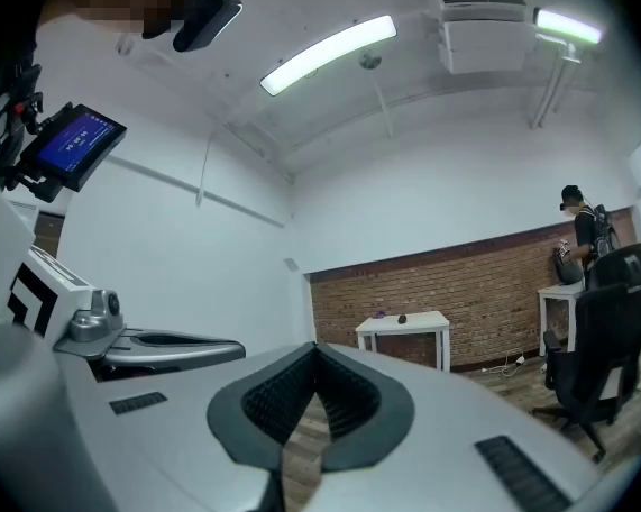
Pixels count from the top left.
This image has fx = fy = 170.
> I'd like the distance from the camera to pixel (388, 180).
6.5 feet
> Could you estimate how far pixel (282, 217) is from the camera?
7.9 feet
> What's the z-distance of pixel (241, 249) from the camera?
5.7 feet
